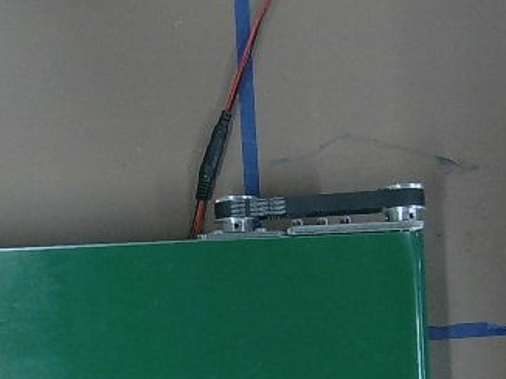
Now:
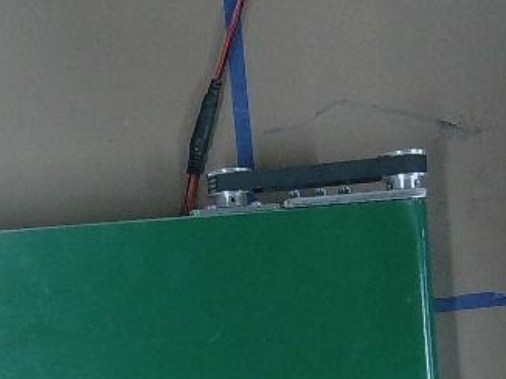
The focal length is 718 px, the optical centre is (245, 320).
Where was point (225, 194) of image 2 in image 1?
[231, 220]
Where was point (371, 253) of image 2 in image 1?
[370, 281]
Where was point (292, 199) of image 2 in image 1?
[295, 227]
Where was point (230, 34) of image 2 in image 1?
[241, 69]
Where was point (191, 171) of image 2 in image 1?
[200, 197]
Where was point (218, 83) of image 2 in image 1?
[228, 114]
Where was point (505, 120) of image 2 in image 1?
[501, 158]
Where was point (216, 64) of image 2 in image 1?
[227, 96]
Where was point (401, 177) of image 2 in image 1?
[399, 210]
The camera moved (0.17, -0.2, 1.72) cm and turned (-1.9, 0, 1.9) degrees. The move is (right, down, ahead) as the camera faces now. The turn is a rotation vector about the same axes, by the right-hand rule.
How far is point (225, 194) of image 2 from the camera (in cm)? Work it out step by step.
In image 1: (231, 220)
Lens distortion: small
Corrected for the turn = (231, 220) rotated by (1.9, 0, -1.9) degrees = (227, 196)
Disparity in x = 227 - 225 = 2 px, too small to triangulate
Depth by eye: about 41.3 cm
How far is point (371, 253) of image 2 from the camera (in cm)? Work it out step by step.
In image 1: (370, 281)
Lens distortion: small
Corrected for the turn = (370, 281) rotated by (1.9, 0, -1.9) degrees = (369, 253)
Disparity in x = 369 - 371 = -2 px, too small to triangulate
Depth by eye: about 39.4 cm
